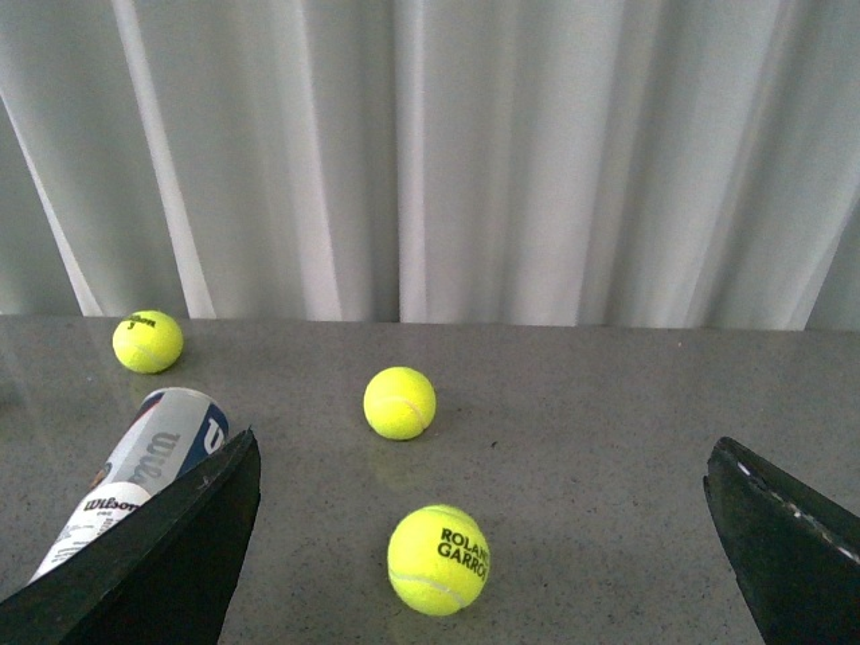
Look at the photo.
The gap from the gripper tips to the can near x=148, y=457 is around 362 millimeters.
